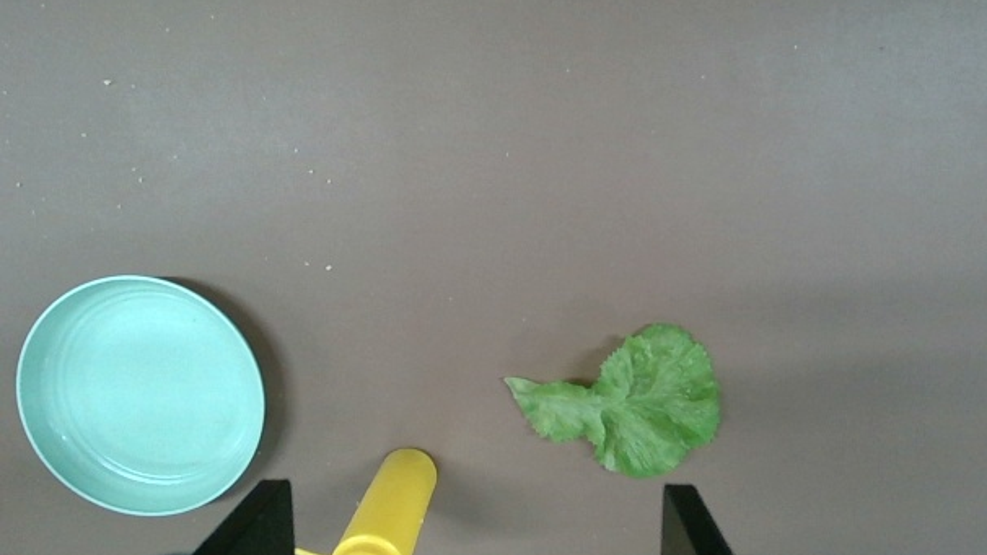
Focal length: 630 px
Q1. Going 20 cm along the direction the fingers point: short of the green lettuce leaf at pixel (649,409) still?
(A) No
(B) Yes
A1. (B)

Q2. Determine if the green lettuce leaf at pixel (649,409) is positioned left of the end effector.
(A) No
(B) Yes
A2. (A)

